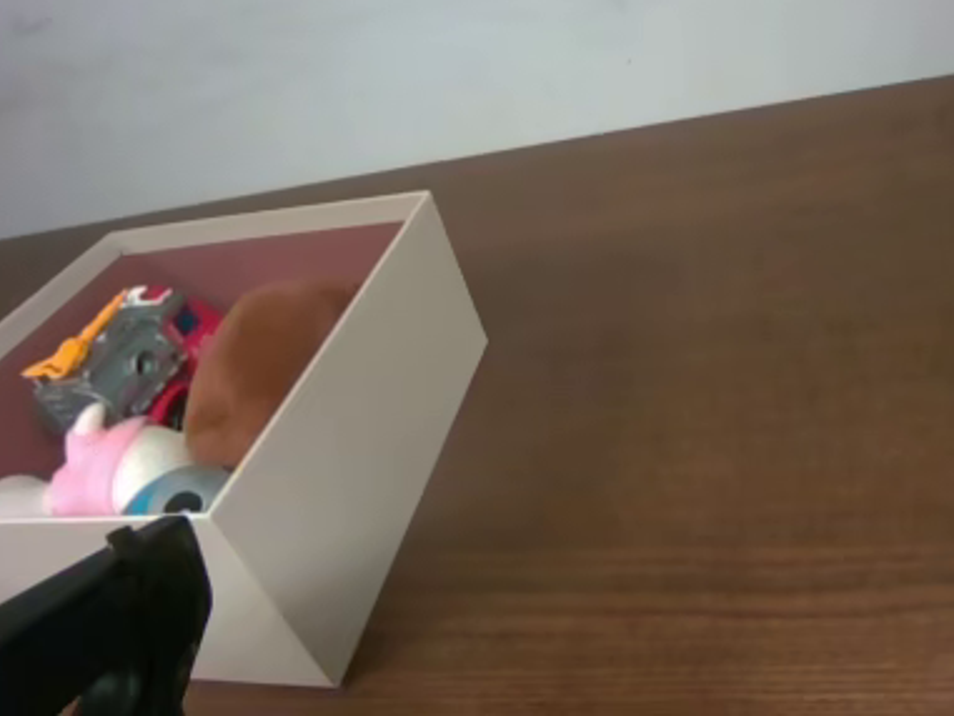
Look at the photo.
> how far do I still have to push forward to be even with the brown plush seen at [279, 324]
approximately 21.7 centimetres
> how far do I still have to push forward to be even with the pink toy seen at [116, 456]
approximately 19.5 centimetres
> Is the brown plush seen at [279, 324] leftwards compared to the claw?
yes
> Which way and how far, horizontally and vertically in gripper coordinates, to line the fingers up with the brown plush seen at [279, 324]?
13.1 centimetres left, 8.9 centimetres down
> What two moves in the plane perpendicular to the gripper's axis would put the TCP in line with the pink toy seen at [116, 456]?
19.8 centimetres left, 13.9 centimetres down
